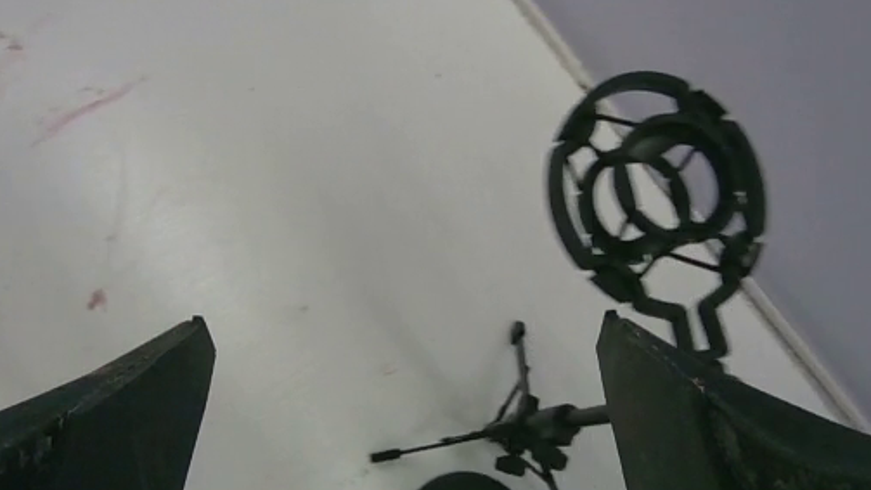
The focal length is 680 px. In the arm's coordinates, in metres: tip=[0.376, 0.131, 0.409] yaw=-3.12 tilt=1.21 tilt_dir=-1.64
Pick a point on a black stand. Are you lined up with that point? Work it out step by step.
Black stand: at (544, 437)
Where the gripper would land if lowered straight down: (304, 434)
Error right in the image ≈ 0.131 m
Error up in the image ≈ -0.010 m
Image right, in the arm's axes = (cos(yaw), sin(yaw)) = (cos(-3.12), sin(-3.12)) = (-1.000, -0.022)
Image up, in the arm's axes = (-sin(yaw), cos(yaw)) = (0.022, -1.000)
Move = error right × image right + error up × image up = 0.131 × (-1.000, -0.022) + (-0.010) × (0.022, -1.000) = (-0.131, 0.007) m
Target = tip + move = (0.376, 0.131) + (-0.131, 0.007) = (0.245, 0.138) m
Distance to move = √((-0.131)² + 0.007²) = 0.131 m
Lined up (within 0.02 m)? 0.131 ≥ 0.02, so no
